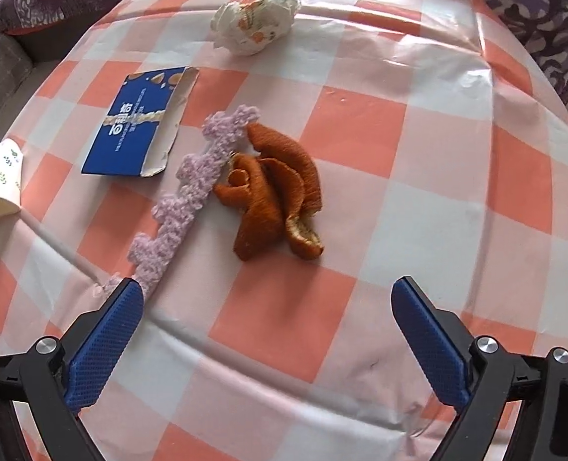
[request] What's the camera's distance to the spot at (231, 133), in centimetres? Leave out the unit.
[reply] 17.0
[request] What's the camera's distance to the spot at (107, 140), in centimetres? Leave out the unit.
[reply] 17.8
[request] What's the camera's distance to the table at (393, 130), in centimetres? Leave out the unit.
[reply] 16.6
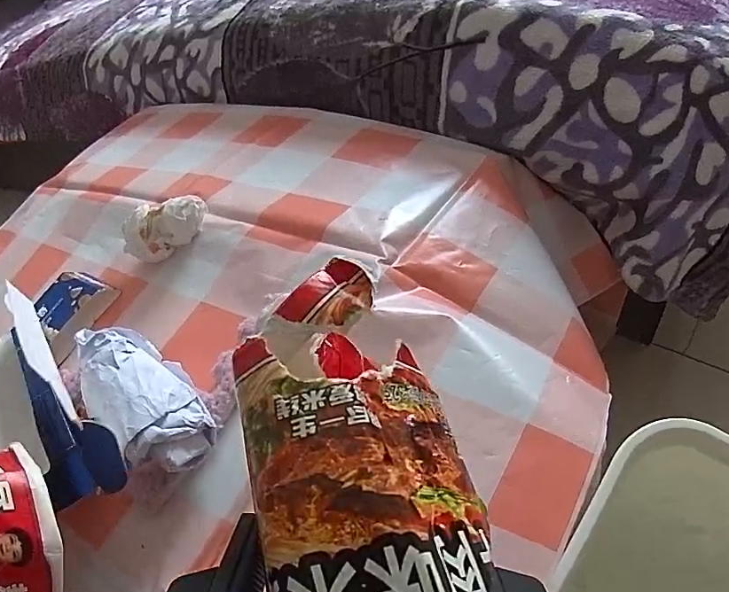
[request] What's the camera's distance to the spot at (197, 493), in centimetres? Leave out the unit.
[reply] 26.2
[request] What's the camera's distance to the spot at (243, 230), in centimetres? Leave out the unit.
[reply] 38.7
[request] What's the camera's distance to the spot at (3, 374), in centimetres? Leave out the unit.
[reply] 27.4
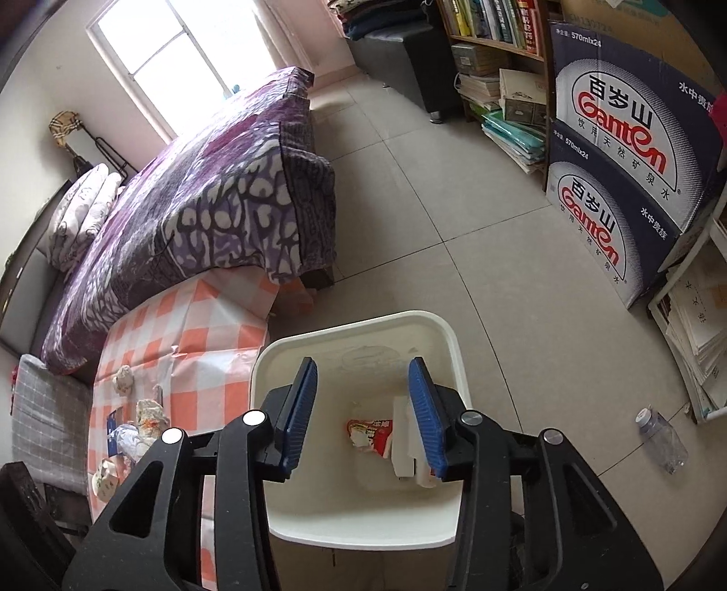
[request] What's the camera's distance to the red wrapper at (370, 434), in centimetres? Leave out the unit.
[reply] 41.4
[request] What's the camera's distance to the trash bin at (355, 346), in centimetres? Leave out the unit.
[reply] 31.2
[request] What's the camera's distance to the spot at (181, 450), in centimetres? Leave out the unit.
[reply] 5.6
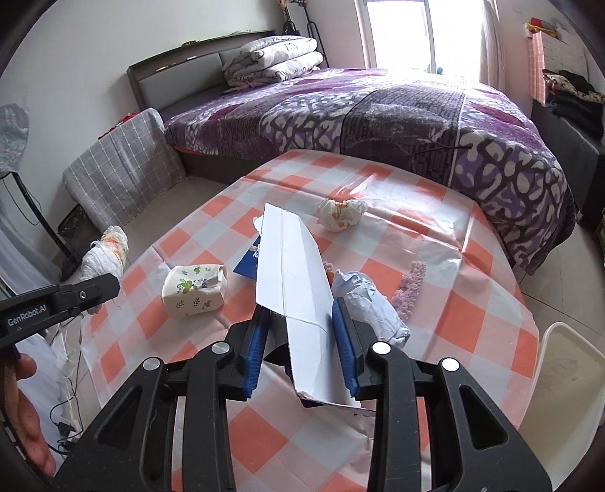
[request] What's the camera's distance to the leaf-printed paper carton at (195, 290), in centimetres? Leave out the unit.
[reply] 25.6
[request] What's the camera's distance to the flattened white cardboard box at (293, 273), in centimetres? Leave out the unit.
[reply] 12.0
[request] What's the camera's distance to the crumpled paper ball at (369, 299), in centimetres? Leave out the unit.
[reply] 18.8
